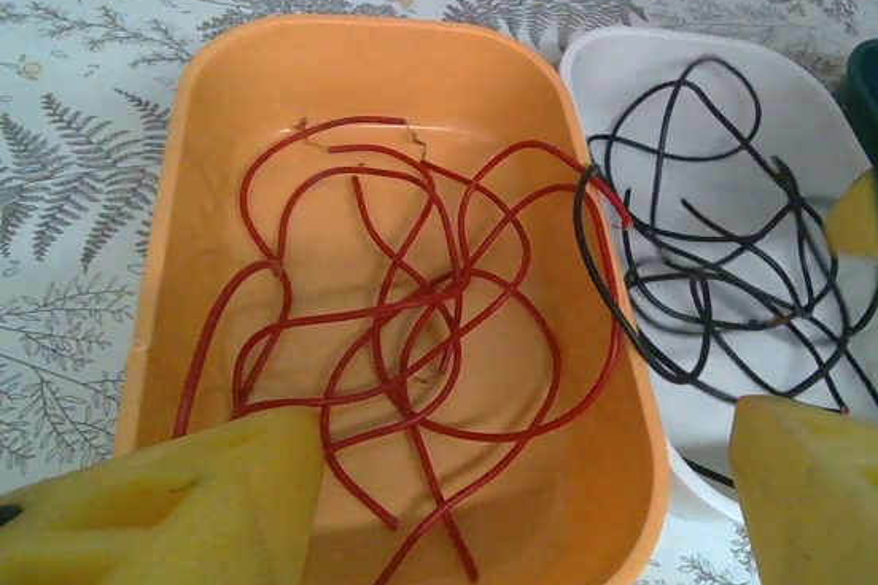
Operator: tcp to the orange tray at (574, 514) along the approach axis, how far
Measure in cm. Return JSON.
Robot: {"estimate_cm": 9.1}
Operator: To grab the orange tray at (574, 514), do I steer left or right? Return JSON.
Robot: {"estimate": "right"}
